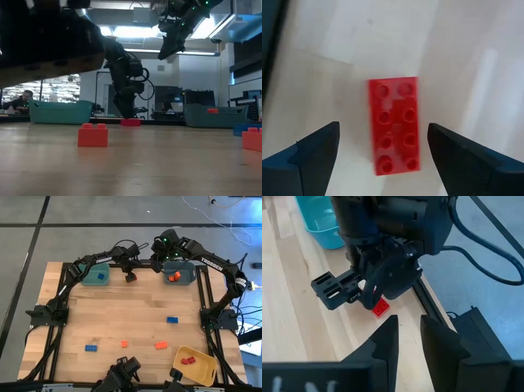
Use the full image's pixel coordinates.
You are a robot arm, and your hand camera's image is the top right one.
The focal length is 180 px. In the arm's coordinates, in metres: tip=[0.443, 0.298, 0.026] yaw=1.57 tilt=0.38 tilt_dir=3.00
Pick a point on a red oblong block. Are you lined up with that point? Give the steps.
Red oblong block: pixel (394, 125)
Going straight down, the gripper lands at: (383, 129)
Error right in the image ≈ 0.007 m
Error up in the image ≈ 0.003 m
Image right, in the arm's axes = (cos(yaw), sin(yaw)) = (cos(1.57), sin(1.57)) = (0.001, 1.000)
Image up, in the arm's axes = (-sin(yaw), cos(yaw)) = (-1.000, 0.001)
Move = error right × image right + error up × image up = 0.007 × (0.001, 1.000) + 0.003 × (-1.000, 0.001) = (-0.003, 0.007) m
New position = tip + move = (0.443, 0.298) + (-0.003, 0.007) = (0.440, 0.305) m
Length of the move = √((-0.003)² + 0.007²) = 0.008 m
Lined up (within 0.02 m)? 0.008 < 0.02, so yes
